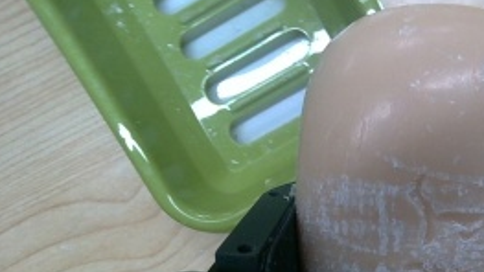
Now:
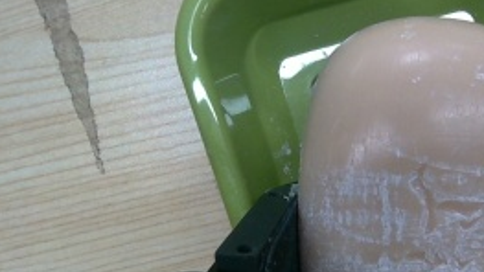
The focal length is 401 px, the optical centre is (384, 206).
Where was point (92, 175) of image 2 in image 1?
out of view
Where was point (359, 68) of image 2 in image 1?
moved
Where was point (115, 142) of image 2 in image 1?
out of view
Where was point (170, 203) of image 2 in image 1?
[50, 91]
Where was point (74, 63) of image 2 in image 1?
out of view
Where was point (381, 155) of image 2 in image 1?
moved
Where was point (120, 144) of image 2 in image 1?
out of view
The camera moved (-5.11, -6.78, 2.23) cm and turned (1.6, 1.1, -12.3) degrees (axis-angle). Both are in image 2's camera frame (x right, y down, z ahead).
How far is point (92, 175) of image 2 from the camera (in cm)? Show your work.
Match in image 1: out of view, so can't triangulate
Depth by eye ≈ 13.3 cm
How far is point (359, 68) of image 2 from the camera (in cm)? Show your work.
Match in image 1: it moved, so can't triangulate
Depth by eye ≈ 6.5 cm
